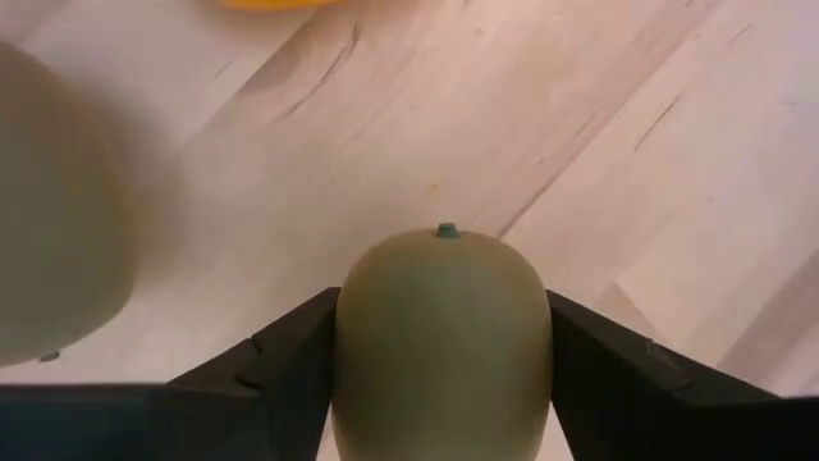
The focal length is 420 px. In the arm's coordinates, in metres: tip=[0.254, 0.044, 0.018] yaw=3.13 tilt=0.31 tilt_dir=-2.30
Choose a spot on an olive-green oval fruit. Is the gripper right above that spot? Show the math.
Olive-green oval fruit: pixel (442, 389)
Where the gripper would land: (445, 303)
Gap right in the image ≈ -0.011 m
Gap up in the image ≈ -0.007 m
Image right, in the arm's axes = (cos(yaw), sin(yaw)) = (cos(3.13), sin(3.13)) = (-1.000, 0.012)
Image up, in the arm's axes = (-sin(yaw), cos(yaw)) = (-0.012, -1.000)
Move = gap right * image right + gap up * image up = -0.011 * (-1.000, 0.012) + (-0.007) * (-0.012, -1.000) = (0.011, 0.007) m
New position = tip + move = (0.254, 0.044) + (0.011, 0.007) = (0.265, 0.051) m
Distance to move = sqrt(0.011^2 + 0.007^2) = 0.013 m
Lined up (within 0.02 m)? 0.013 < 0.02, so yes
